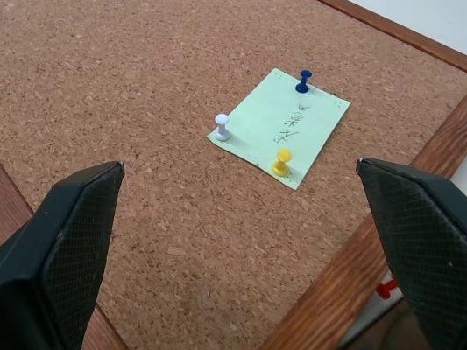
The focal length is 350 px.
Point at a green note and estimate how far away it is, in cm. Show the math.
Position in the image: (276, 118)
Edges: (244, 99), (320, 147)
Apparent size = √((320 − 244)² + (147 − 99)²) = 90 px
Actual size ≈ 5.0 cm
Depth = focal length × actual size / apparent size = 350 × 5.0 / 90 = 19.4 cm
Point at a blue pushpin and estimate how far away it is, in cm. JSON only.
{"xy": [301, 87], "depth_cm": 20.6}
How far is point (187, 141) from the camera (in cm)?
17.3
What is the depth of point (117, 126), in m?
0.176
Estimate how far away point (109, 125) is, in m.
0.176
